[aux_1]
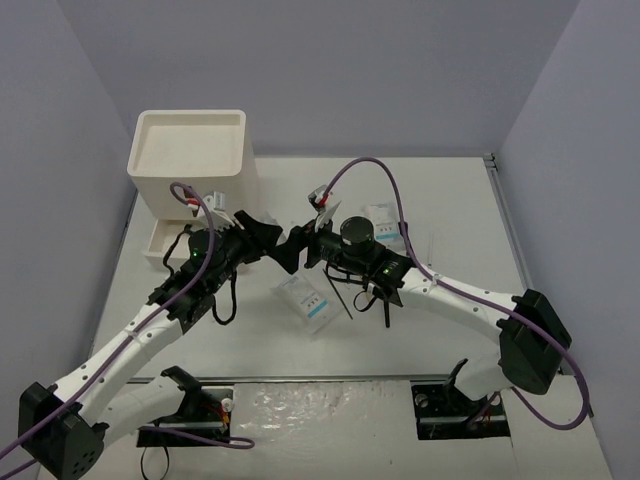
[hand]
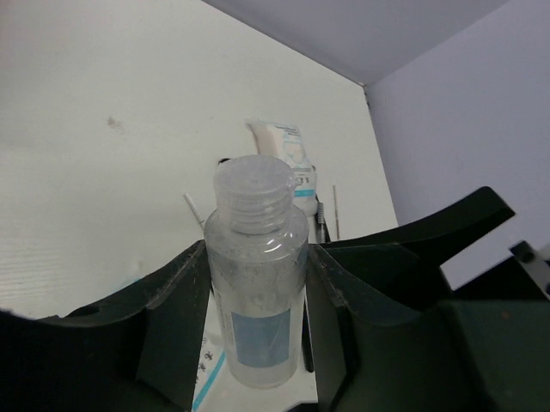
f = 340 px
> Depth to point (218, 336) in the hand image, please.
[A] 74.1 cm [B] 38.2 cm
B
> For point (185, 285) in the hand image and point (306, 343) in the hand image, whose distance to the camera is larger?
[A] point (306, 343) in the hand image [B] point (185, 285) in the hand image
A
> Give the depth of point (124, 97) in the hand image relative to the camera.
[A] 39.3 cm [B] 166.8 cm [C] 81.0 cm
A
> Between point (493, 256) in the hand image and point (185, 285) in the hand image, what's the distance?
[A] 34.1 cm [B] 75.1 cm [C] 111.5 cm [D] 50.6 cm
B
